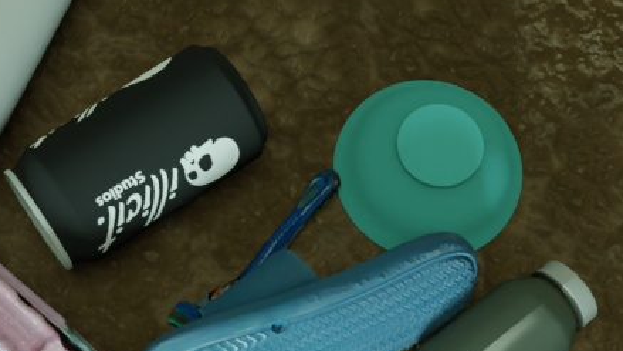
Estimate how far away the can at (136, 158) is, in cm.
78.7
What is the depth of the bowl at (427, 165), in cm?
81.3
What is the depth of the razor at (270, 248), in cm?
80.6
